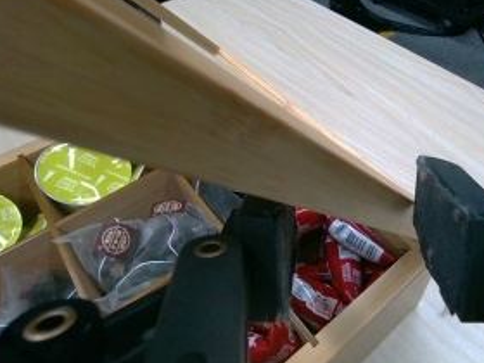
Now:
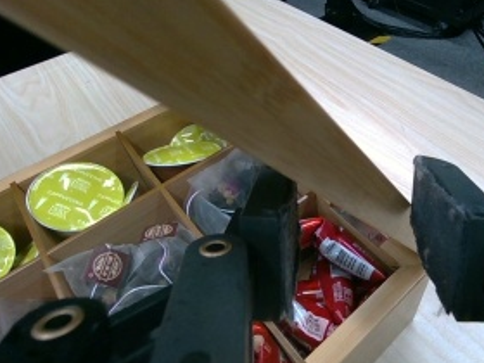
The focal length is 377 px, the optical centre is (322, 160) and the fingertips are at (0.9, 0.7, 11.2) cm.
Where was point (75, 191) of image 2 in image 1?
[83, 165]
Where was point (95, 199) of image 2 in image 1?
[103, 175]
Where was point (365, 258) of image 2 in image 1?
[375, 240]
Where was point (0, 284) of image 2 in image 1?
[7, 254]
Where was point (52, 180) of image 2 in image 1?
[60, 154]
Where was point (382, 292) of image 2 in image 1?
[392, 274]
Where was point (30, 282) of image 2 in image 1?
[37, 253]
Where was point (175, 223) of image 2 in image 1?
[184, 200]
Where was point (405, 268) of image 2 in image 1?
[414, 252]
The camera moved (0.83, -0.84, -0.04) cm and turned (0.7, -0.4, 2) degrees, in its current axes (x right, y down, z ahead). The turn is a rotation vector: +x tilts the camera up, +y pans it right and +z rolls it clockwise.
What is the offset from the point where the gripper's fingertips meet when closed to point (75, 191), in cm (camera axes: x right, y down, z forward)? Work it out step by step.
Same point in image 1: (83, 165)
Lens distortion: small
With the camera's turn undone = (83, 165) rotated by (-0.7, 0.4, -2) degrees = (87, 178)
Parallax in y = 178 - 191 = -13 px
Pixels from centre = 178 - 160 = 18 px
Depth = (focal length * move down - pixels from centre * move ahead) / parallax = (377 * (-0.84) - 18 * (-0.04)) / (-13) = (-316.68 - (-0.72)) / (-13) = -315.96 / (-13) = 24.3 cm
Right of the camera ~ -16.1 cm
Down from the camera ~ 2.0 cm
From the fingertips = (right, down, depth) - fingertips = (-16.1, 2.0, 24.3) - (0.9, 0.7, 11.2) = (-17.0, 1.3, 13.1) cm
If I closed now, would that point be between the fingertips? no
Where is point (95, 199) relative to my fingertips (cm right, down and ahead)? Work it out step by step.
Same point in image 1: (103, 175)
Lens distortion: small
With the camera's turn undone = (103, 175) rotated by (-0.7, 0.4, -2) degrees = (107, 187)
Parallax in x = 107 - 95 = 12 px
Pixels from centre = 107 - 322 = -215 px
Depth = (focal length * move right - pixels from centre * move ahead) / parallax = (377 * 0.83 - (-215) * (-0.04)) / 12 = (312.91 - 8.6) / 12 = 304.31 / 12 = 25.4 cm
Right of the camera = (x - centre x) * depth / focal length = (95 - 322) * 25.4 / 377 = -15.3 cm
Down from the camera = (y - centre y) * depth / focal length = (199 - 160) * 25.4 / 377 = 2.6 cm
From the fingertips = (right, down, depth) - fingertips = (-15.3, 2.6, 25.4) - (0.9, 0.7, 11.2) = (-16.2, 1.9, 14.2) cm
If I closed now, would that point be between the fingertips? no
